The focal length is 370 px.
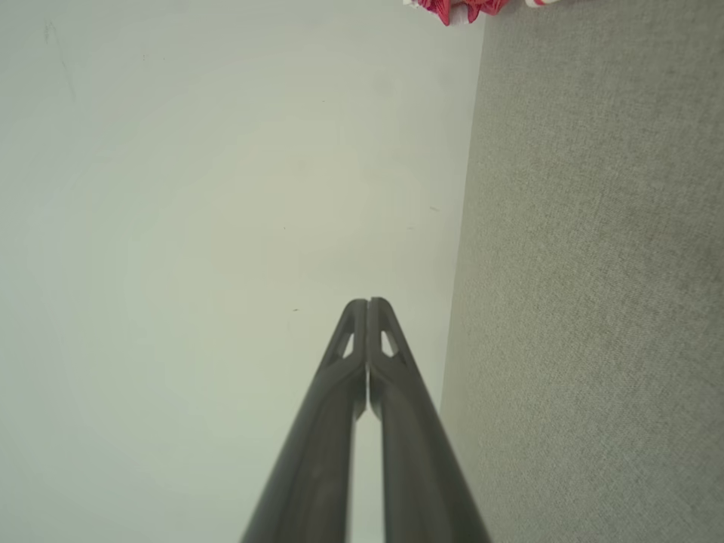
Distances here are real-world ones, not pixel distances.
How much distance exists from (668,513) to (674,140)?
0.16 metres

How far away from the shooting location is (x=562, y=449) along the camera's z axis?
0.703 feet

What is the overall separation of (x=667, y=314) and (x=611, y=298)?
0.03 meters

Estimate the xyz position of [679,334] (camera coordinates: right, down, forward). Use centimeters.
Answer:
(12.9, 2.5, 13.9)

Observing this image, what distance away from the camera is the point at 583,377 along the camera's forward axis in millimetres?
198

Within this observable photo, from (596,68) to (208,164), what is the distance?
468 millimetres

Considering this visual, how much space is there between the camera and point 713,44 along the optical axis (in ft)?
0.42

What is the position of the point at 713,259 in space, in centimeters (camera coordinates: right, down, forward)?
(12.9, -0.5, 12.6)

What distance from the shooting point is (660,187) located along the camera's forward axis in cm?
15.1

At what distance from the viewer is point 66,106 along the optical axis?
19.20 inches

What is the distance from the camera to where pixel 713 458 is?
0.400ft

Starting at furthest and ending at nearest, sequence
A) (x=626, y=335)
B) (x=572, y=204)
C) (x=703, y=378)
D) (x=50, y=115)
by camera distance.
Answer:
(x=50, y=115) → (x=572, y=204) → (x=626, y=335) → (x=703, y=378)

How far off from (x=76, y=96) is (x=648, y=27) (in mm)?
592

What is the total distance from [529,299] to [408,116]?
1.128ft

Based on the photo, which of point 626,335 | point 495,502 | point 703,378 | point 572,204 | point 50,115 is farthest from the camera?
point 50,115

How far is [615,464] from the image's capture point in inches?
6.72

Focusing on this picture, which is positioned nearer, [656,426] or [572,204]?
[656,426]

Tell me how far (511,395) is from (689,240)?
0.636 ft

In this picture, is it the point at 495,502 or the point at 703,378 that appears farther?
the point at 495,502

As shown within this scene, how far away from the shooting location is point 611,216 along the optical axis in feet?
0.59

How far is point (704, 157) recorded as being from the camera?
0.13 metres

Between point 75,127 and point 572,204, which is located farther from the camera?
point 75,127

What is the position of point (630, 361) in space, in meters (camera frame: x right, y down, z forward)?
(0.127, 0.042, 0.164)
